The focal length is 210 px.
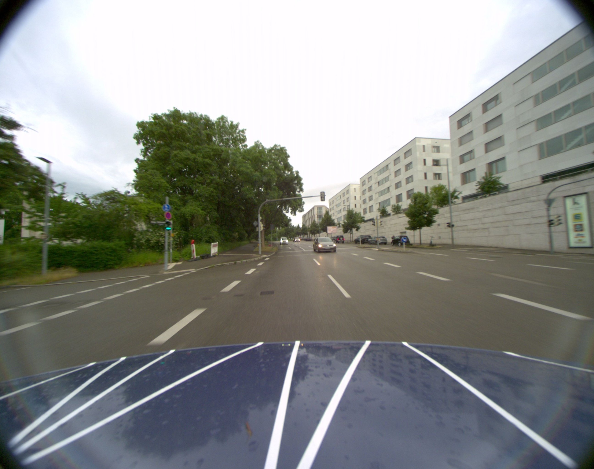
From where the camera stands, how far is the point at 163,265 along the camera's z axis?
1386 centimetres

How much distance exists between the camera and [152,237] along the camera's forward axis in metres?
15.1

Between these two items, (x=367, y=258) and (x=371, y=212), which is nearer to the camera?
(x=367, y=258)

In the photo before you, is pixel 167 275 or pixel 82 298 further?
pixel 167 275

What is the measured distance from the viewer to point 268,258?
54.6 feet

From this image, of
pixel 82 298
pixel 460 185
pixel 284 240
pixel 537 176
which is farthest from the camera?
pixel 284 240

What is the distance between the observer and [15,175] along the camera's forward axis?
9590mm

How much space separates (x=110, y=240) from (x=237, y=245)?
58.0 ft

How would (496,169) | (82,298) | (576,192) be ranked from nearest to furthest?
(82,298)
(576,192)
(496,169)

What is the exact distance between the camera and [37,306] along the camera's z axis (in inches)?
231

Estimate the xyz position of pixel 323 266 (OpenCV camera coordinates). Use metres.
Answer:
(1.37, 1.58, 11.16)

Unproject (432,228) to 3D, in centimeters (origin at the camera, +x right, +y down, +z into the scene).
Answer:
(2137, -136, 3313)

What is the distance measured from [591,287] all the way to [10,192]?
825 inches

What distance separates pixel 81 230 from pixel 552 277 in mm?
24162

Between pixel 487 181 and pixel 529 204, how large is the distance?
5681mm

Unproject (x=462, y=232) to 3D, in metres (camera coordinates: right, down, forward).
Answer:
(22.17, -0.63, 28.22)

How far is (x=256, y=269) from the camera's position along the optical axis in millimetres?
11343

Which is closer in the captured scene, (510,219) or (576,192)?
(576,192)

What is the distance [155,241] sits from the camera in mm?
15456

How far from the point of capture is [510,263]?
1045 cm

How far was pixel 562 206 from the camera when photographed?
735 inches

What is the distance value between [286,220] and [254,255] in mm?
31182

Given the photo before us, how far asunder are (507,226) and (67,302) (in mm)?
34330
